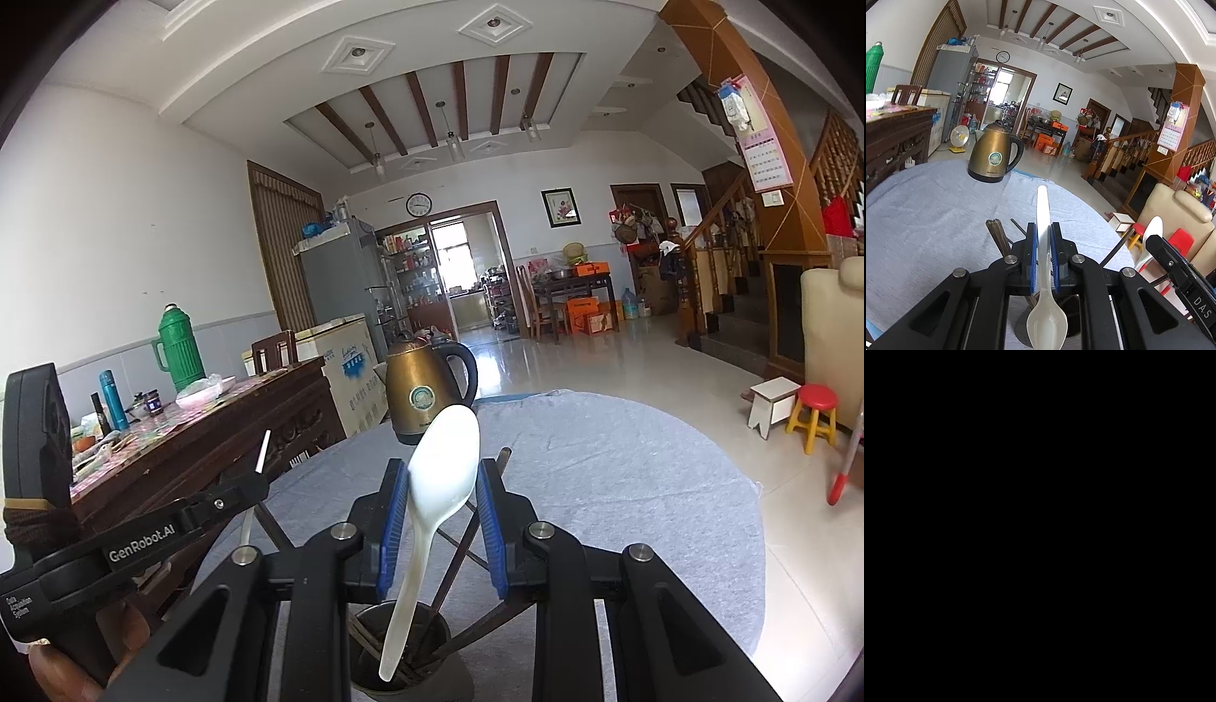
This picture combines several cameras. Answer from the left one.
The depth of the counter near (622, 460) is 42.9 centimetres.
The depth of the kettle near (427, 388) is 66.5 centimetres.
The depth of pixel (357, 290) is 286.2 centimetres.
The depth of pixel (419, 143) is 319.3 centimetres.
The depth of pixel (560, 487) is 41.9 centimetres.
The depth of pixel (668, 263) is 226.5 centimetres.
